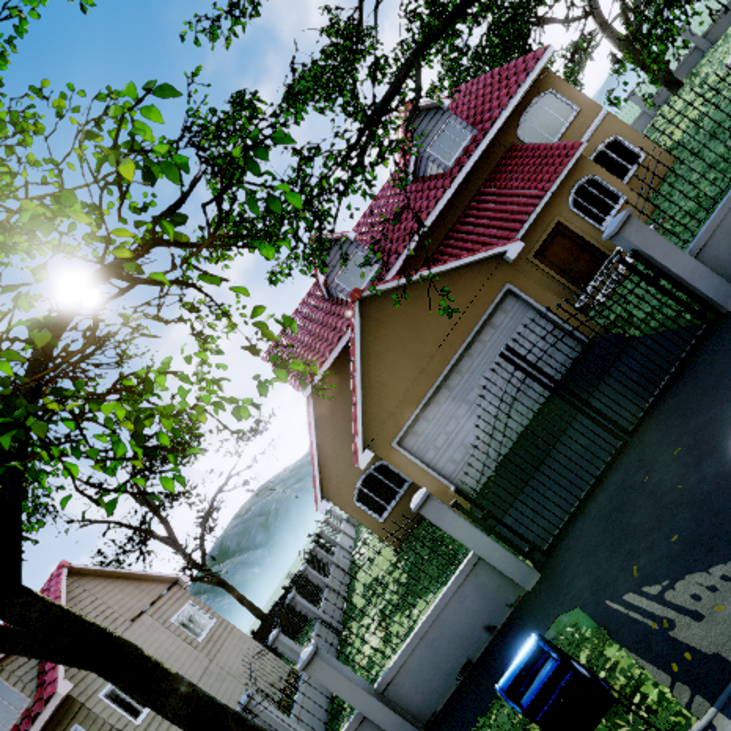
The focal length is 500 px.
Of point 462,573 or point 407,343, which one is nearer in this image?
point 462,573

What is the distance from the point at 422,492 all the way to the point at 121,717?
1158cm

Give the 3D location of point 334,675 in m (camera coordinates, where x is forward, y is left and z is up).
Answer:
(8.22, 0.54, -5.37)

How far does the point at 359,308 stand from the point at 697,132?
1613 centimetres

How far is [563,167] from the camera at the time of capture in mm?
17197

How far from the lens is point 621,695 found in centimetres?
491

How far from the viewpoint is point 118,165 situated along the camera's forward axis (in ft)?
9.33

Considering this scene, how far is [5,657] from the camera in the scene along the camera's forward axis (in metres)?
13.0

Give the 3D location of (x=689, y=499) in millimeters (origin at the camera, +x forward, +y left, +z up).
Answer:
(6442, -4213, -1760)

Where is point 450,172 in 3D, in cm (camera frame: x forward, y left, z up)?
(1948, -315, 707)

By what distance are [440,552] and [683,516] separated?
809cm

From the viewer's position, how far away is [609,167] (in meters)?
19.7

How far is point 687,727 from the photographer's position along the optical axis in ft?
14.6

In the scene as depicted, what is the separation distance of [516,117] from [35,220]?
67.4 feet

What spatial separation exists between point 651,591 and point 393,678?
185 inches

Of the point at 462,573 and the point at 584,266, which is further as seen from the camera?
the point at 584,266

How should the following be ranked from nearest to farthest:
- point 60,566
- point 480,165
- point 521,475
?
point 521,475, point 60,566, point 480,165

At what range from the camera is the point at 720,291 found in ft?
29.0

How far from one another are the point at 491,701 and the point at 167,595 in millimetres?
16330

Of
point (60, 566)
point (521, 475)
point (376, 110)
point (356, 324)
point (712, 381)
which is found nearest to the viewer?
point (712, 381)

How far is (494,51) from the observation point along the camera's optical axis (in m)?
31.9

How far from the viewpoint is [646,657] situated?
5.32 metres

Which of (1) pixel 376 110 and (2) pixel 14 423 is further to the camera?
(1) pixel 376 110
